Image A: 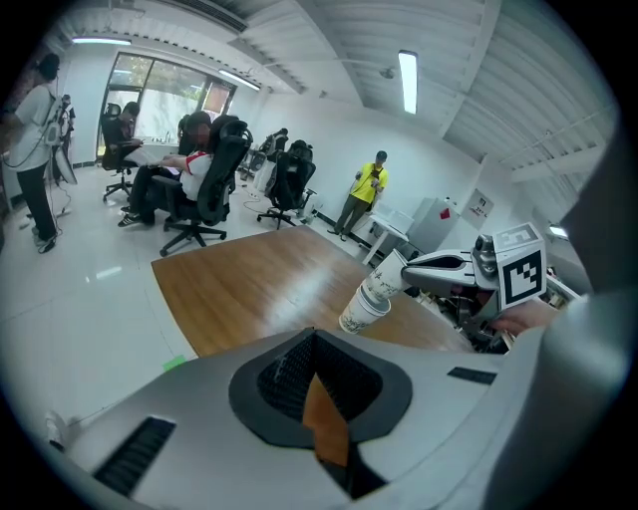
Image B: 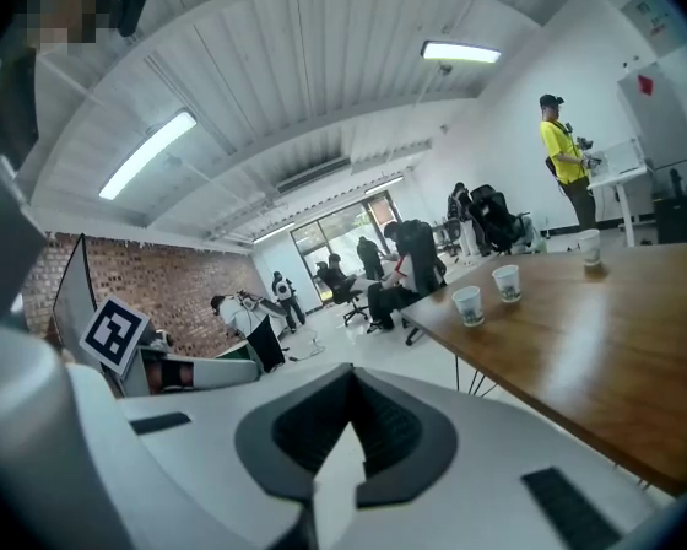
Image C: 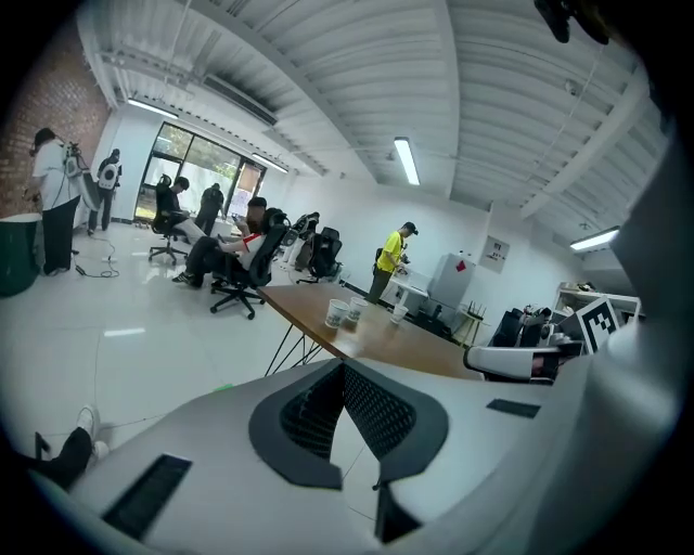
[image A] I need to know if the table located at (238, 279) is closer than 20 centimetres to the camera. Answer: no
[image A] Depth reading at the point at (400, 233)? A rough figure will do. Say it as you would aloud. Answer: one hundred ninety-five centimetres
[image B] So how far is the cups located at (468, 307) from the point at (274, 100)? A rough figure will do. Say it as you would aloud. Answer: two hundred forty-eight centimetres
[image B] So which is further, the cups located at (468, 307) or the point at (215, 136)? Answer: the point at (215, 136)
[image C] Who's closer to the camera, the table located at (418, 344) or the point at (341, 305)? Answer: the point at (341, 305)
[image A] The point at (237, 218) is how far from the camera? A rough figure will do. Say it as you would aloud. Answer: one hundred ninety-nine centimetres
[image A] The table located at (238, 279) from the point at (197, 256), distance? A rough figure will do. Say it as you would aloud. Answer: eleven centimetres
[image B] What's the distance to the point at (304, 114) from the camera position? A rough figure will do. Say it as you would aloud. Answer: one hundred eighty-eight centimetres
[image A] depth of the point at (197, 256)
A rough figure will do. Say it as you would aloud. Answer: twenty-nine centimetres
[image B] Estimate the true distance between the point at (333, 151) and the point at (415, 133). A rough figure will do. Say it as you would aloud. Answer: one hundred ninety-nine centimetres
